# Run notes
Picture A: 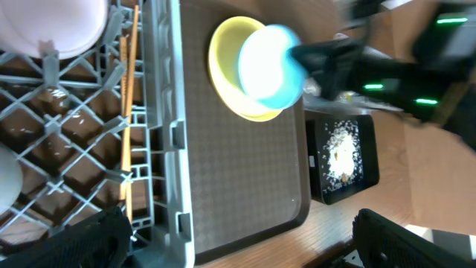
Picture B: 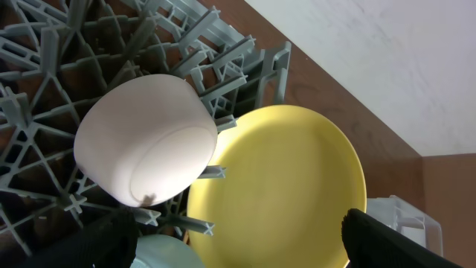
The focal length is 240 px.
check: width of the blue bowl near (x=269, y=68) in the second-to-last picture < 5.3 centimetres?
No.

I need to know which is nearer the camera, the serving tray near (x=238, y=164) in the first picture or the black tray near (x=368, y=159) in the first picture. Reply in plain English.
Going with the serving tray.

